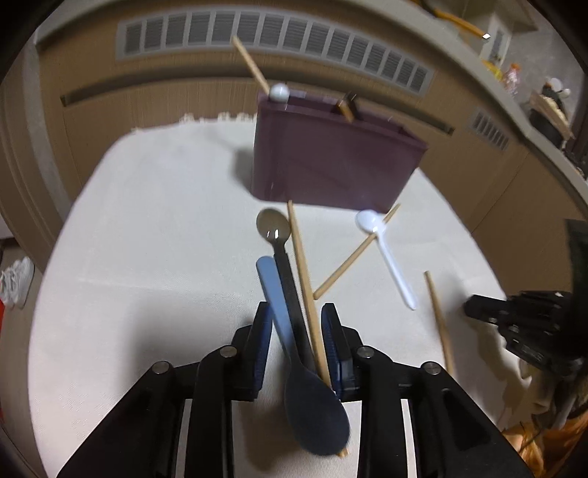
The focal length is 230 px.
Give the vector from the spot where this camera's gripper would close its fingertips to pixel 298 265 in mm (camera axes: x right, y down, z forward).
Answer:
(3, -20, 64)

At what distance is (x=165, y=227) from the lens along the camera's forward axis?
187 mm

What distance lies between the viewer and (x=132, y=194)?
0.202 meters

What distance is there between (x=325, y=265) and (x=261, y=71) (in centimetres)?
32.6

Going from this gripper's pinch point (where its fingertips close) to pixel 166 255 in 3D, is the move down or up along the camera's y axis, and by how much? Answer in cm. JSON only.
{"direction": "up", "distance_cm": 2.9}

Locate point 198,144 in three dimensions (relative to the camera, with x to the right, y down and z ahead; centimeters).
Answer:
(-14.1, -15.2, 28.6)

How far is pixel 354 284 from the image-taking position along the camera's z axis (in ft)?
0.640

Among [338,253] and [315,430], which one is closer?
[315,430]

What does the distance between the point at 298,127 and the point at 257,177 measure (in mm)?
66

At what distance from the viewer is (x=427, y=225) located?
288mm

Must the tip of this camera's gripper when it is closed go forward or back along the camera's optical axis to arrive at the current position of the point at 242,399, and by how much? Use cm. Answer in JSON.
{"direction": "back", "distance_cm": 6.6}

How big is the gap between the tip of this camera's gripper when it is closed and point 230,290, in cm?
6.0

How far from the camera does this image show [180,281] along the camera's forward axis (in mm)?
160

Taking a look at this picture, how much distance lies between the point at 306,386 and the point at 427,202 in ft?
1.146

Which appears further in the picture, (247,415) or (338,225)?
(338,225)

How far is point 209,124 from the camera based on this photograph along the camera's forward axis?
0.326m

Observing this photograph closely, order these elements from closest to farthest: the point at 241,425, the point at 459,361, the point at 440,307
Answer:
the point at 241,425, the point at 459,361, the point at 440,307

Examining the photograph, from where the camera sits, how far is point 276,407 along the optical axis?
119mm

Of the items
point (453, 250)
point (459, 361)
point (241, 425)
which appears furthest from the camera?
point (453, 250)

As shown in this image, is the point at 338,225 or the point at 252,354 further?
the point at 338,225

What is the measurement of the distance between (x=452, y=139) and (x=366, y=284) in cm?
53.1

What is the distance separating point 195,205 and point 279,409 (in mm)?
197

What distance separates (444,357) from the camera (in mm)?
161

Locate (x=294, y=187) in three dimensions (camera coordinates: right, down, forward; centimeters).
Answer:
(0.0, -6.2, 22.6)

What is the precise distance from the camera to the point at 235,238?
198 mm

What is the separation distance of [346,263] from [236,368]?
0.509 feet

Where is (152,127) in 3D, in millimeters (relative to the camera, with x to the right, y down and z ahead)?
(-252, -214, 302)
